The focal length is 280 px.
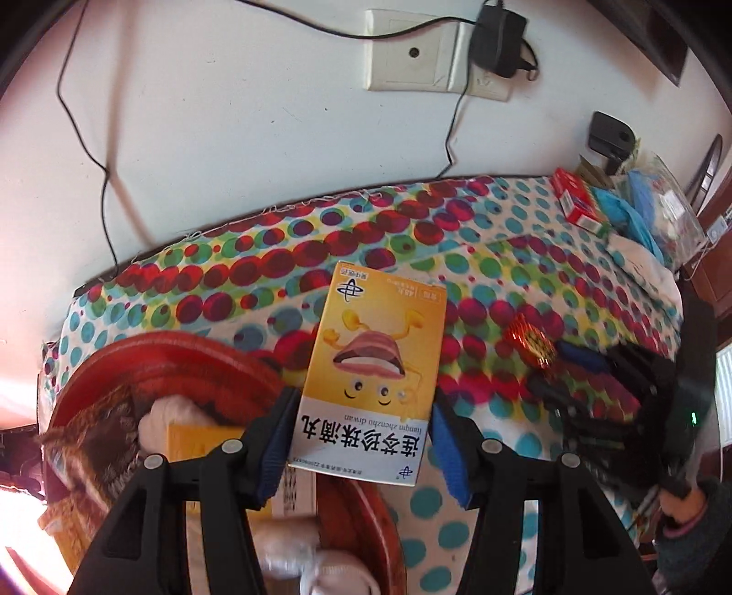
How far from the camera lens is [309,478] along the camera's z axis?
0.458ft

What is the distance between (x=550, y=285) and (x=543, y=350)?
0.094 meters

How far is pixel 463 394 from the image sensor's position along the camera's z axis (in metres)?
0.193

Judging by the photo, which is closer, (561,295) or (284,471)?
(284,471)

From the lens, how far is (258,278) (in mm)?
236

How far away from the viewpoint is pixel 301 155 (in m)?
0.241

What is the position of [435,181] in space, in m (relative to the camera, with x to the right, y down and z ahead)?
(0.090, -0.162, 0.305)

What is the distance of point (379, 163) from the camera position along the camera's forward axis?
277 mm

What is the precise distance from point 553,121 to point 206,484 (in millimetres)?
487

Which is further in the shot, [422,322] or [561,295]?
[561,295]

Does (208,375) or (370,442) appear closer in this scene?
(370,442)

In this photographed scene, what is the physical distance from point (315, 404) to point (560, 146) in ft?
1.598

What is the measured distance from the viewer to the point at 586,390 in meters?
0.195

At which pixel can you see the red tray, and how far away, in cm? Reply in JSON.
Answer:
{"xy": [151, 353], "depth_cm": 17.3}

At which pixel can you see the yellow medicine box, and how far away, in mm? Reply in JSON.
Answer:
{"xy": [375, 366], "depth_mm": 107}

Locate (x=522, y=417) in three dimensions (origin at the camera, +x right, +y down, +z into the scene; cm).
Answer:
(12.5, 7.9, 18.1)

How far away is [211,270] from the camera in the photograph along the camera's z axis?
0.781ft

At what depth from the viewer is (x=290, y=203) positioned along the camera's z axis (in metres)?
0.287

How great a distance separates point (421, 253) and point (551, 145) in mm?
312
